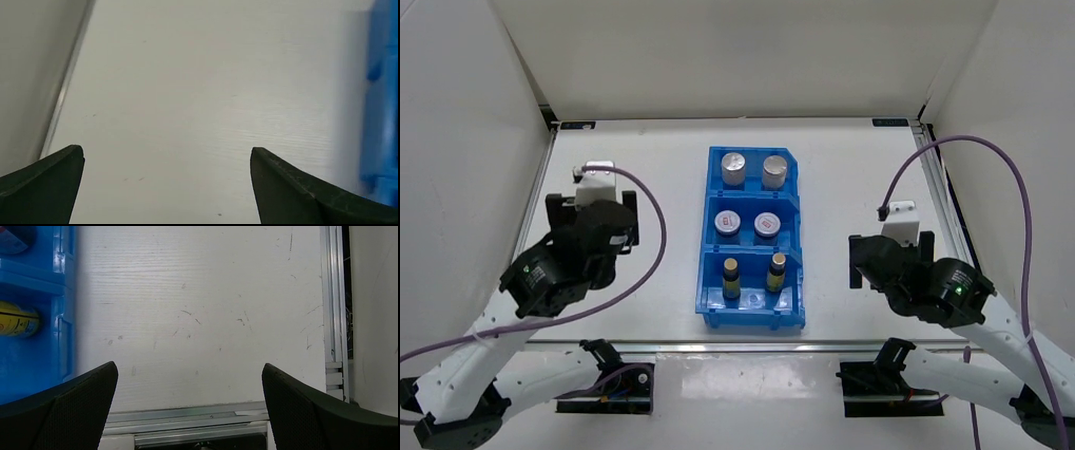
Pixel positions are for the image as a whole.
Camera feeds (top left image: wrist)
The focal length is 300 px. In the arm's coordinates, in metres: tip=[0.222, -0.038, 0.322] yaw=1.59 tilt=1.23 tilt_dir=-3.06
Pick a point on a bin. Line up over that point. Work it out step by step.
Bin: pixel (397, 78)
Going straight down, the gripper lands at: (211, 202)
Error right in the image: about 0.222 m
Error up in the image: about 0.122 m
Image right, in the arm's axes = (cos(yaw), sin(yaw)) = (cos(1.59), sin(1.59)) = (-0.019, 1.000)
Image up, in the arm's axes = (-sin(yaw), cos(yaw)) = (-1.000, -0.019)
Move = error right * image right + error up * image up = 0.222 * (-0.019, 1.000) + 0.122 * (-1.000, -0.019) = (-0.126, 0.220) m
Target = tip + move = (0.222, -0.038) + (-0.126, 0.220) = (0.096, 0.182) m
Distance to move = sqrt((-0.126)^2 + 0.220^2) = 0.254 m
Lined up to begin with (within 0.02 m)? 0.254 >= 0.02, so no
